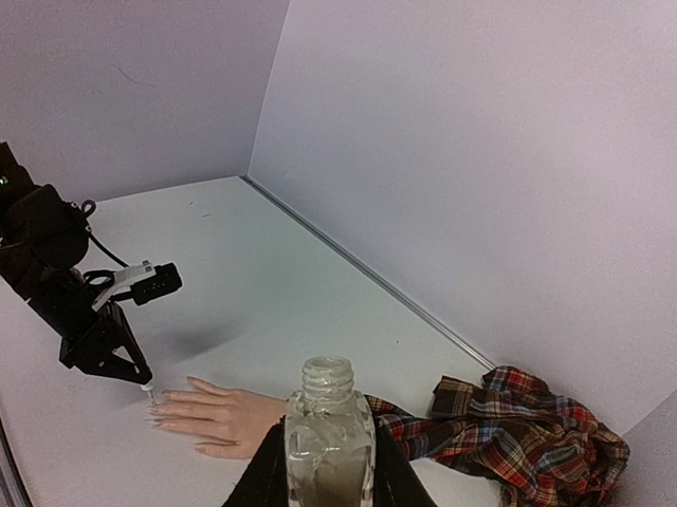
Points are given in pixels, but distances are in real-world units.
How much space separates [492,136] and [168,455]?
68.1 centimetres

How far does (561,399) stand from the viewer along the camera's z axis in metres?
0.483

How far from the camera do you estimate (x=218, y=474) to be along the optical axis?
35.6 cm

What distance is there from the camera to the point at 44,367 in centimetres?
37.3

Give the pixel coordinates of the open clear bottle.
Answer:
[330, 438]

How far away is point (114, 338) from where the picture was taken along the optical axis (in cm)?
29.6

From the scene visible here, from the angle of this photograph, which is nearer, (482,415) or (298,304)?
(482,415)

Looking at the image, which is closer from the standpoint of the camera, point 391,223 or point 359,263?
point 391,223

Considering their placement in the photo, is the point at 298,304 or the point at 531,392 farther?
the point at 298,304

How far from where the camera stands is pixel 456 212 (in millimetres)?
655

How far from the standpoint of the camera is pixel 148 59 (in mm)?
628

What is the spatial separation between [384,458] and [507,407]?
0.483m

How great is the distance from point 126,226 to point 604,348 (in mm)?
947

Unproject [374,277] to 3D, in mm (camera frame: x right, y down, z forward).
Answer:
(96, 50, 786)

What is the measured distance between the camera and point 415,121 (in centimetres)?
66.2

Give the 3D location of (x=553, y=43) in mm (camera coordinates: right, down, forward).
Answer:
(364, -343, 449)

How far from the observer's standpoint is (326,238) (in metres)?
0.869

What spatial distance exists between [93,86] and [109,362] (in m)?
0.576
